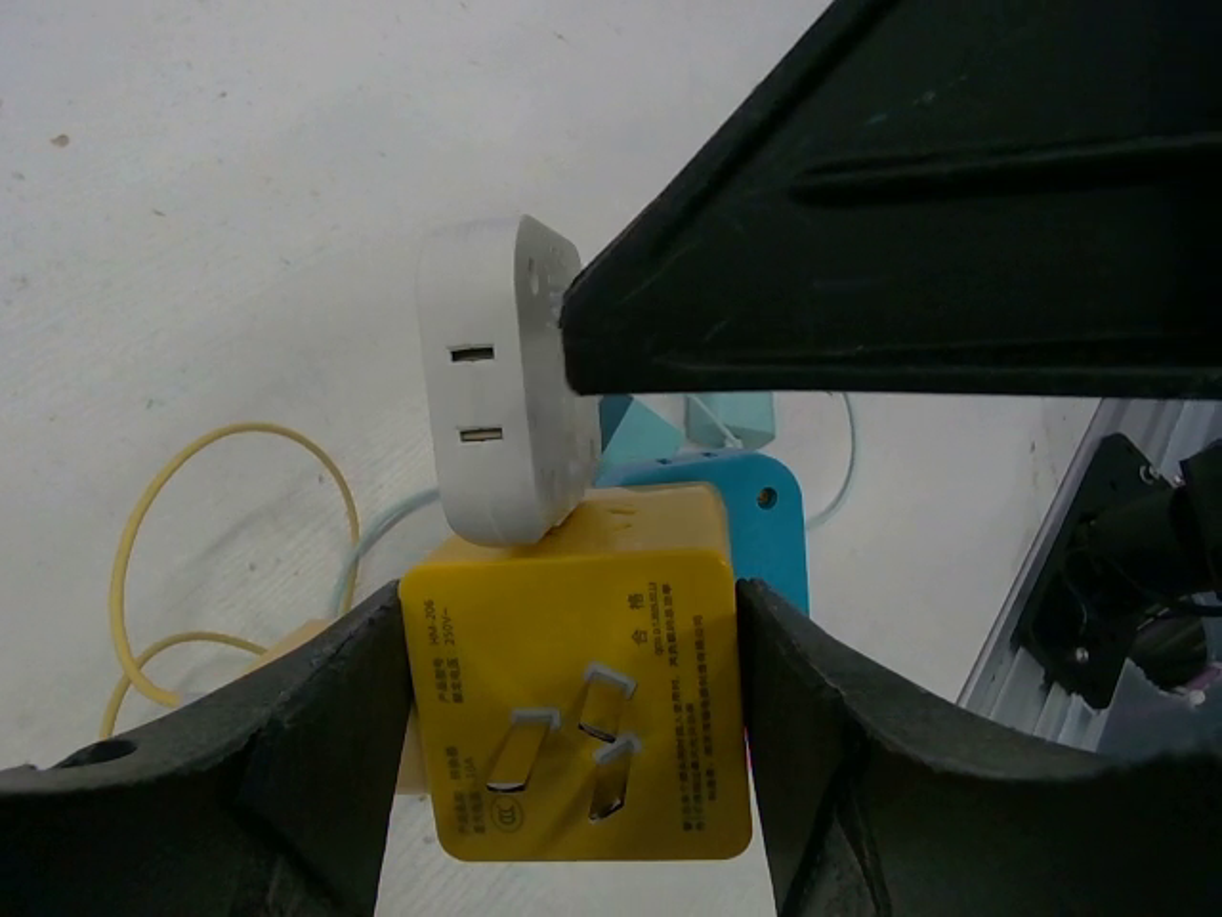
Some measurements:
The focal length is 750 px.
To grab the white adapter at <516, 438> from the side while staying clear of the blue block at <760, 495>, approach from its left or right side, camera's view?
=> left
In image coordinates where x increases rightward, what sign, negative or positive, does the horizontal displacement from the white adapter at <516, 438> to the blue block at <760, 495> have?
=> positive
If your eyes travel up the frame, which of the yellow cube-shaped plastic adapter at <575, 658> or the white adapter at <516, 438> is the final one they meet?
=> the white adapter
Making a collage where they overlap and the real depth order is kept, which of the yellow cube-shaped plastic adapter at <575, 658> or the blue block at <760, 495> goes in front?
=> the yellow cube-shaped plastic adapter
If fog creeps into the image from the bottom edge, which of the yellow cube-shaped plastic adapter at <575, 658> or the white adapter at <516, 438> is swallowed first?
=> the yellow cube-shaped plastic adapter
